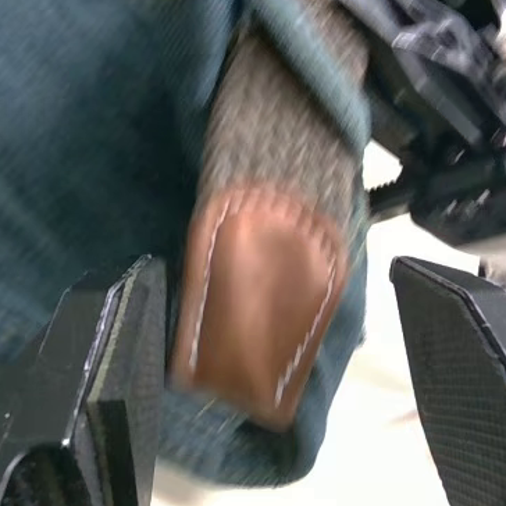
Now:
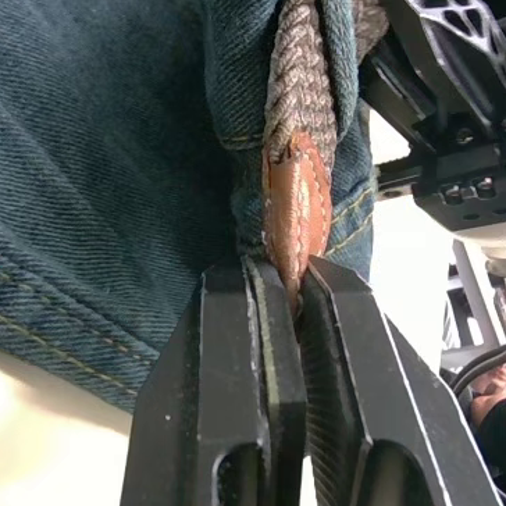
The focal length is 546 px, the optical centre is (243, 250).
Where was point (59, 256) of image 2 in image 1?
[24, 291]
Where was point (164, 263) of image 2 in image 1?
hidden
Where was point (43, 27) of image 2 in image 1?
[6, 72]
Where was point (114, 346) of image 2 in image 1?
hidden
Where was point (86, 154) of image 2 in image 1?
[53, 191]
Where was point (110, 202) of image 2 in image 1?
[80, 235]
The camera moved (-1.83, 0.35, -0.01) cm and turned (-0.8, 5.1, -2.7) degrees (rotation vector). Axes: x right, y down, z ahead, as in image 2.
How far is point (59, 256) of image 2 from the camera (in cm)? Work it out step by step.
In image 1: (24, 291)
Lens distortion: small
With the camera's turn undone = (24, 291) rotated by (0.8, -5.1, 2.7) degrees = (-36, 273)
Parallax in x = -36 - 59 = -95 px
Pixels from centre = -36 - 243 = -279 px
Depth = (focal length × move right - pixels from centre × move ahead) / parallax = (546 × (-1.83) - (-279) × (-0.01)) / (-95) = (-999.18 - 2.79) / (-95) = -1001.97 / (-95) = 10.5 cm
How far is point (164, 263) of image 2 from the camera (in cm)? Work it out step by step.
In image 1: hidden, so can't triangulate
Estimated depth ≈ 13.1 cm
